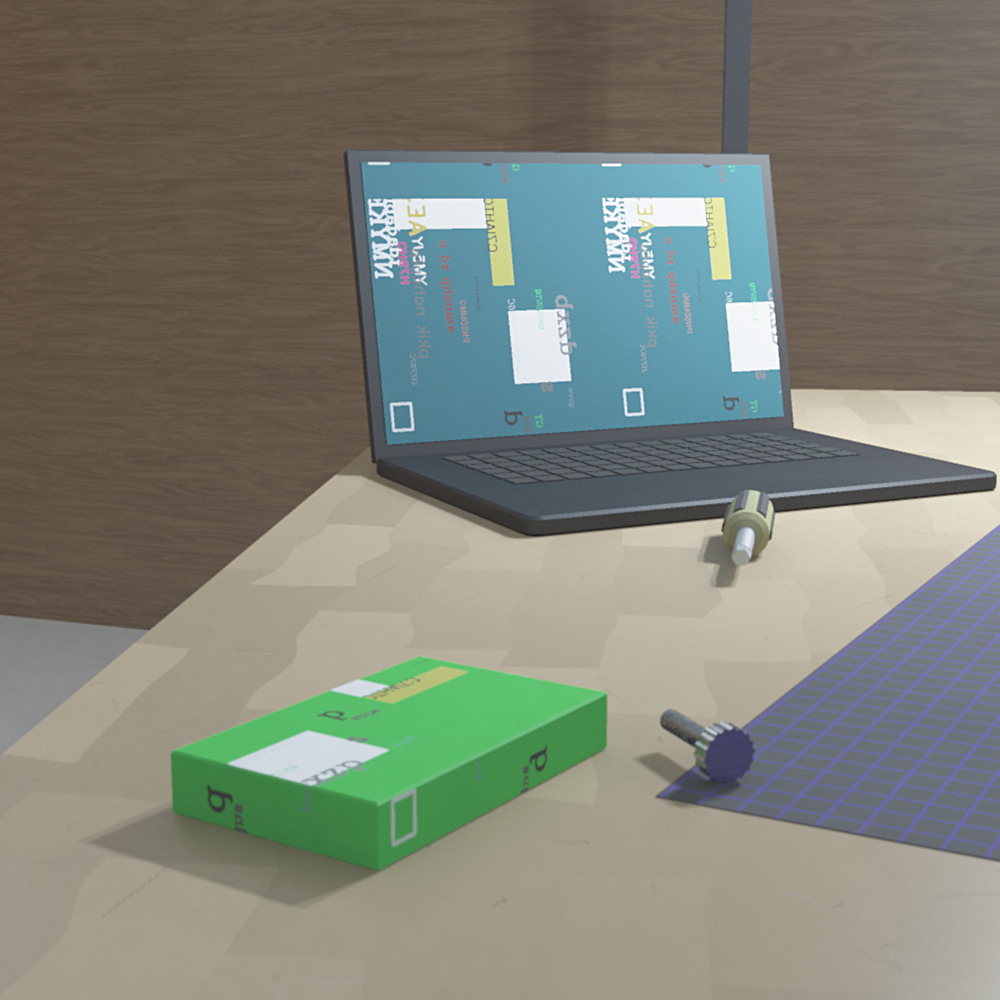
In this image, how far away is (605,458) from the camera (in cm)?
113.4

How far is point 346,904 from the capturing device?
46.5 cm

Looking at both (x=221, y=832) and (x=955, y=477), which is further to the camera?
(x=955, y=477)

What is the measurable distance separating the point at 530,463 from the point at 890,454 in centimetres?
25.2

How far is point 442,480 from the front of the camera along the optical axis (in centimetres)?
105.5

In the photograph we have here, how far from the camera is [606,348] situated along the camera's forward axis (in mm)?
1219

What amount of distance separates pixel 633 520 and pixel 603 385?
0.265m

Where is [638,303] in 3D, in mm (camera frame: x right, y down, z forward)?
(101, -143, 1232)

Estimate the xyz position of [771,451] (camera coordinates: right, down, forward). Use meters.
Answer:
(0.187, -0.033, 1.164)

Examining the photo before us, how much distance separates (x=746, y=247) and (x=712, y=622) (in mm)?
576

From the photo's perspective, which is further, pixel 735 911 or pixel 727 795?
pixel 727 795

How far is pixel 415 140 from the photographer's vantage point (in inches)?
133.14

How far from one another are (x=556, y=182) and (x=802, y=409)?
0.381 meters

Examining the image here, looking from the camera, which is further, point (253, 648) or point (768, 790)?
point (253, 648)

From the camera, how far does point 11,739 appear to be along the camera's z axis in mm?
3055

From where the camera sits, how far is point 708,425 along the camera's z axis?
1.254 meters

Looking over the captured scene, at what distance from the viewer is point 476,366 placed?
117.4cm

